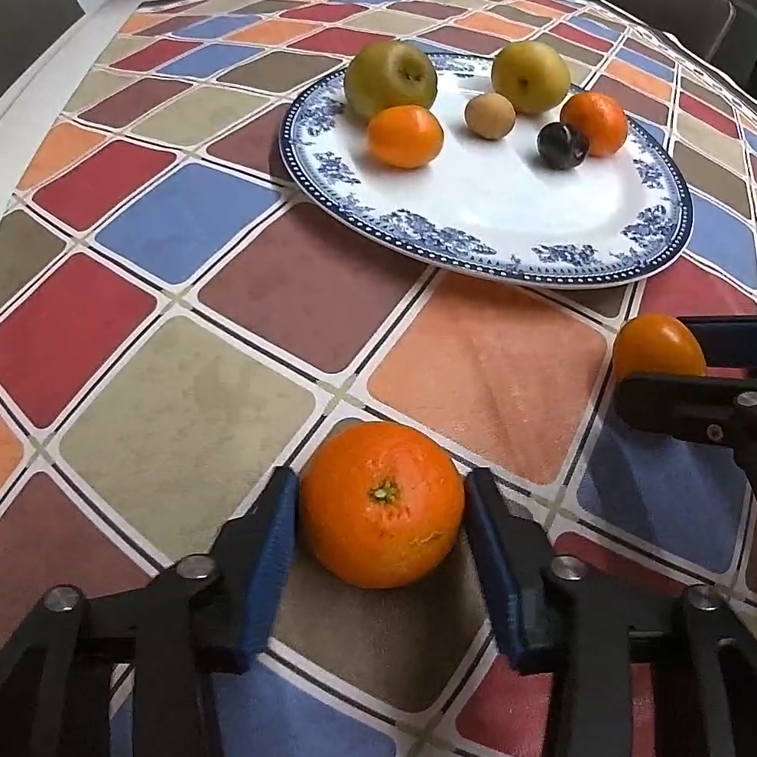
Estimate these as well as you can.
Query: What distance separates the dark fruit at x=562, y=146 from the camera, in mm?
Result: 207
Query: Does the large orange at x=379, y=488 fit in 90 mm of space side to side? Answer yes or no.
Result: yes
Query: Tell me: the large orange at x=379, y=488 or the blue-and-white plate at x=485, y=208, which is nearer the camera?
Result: large orange
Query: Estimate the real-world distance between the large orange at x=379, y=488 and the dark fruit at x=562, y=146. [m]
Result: 0.196
